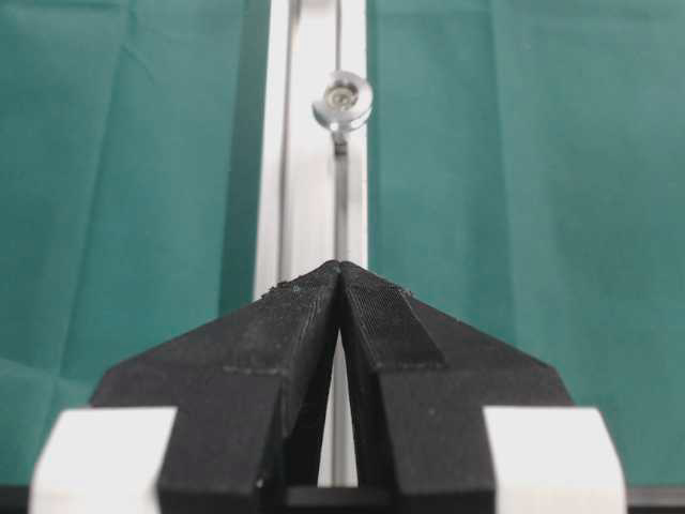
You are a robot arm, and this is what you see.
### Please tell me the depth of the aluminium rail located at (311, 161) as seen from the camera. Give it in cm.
40.3

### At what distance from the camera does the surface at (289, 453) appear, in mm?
77

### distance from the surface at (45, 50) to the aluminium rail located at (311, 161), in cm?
19.9

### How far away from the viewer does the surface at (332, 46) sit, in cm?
44.5

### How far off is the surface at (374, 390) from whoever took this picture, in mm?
63

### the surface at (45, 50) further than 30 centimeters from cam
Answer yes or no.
Yes

